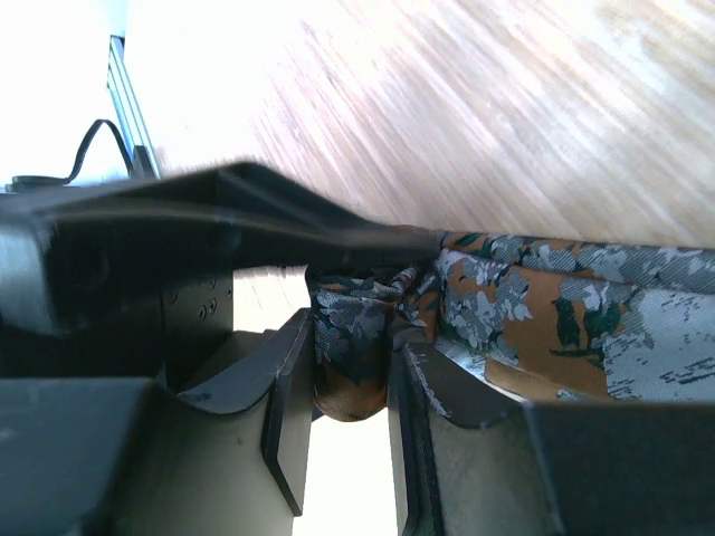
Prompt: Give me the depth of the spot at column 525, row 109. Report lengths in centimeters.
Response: 13.2

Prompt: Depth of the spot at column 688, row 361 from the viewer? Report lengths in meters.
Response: 0.091

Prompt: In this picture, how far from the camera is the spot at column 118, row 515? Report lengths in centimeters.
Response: 3.1

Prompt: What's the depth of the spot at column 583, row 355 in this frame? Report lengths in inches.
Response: 4.2

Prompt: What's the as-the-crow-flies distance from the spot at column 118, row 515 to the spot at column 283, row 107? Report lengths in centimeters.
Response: 24.1

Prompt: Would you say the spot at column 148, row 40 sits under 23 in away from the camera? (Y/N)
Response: Y.

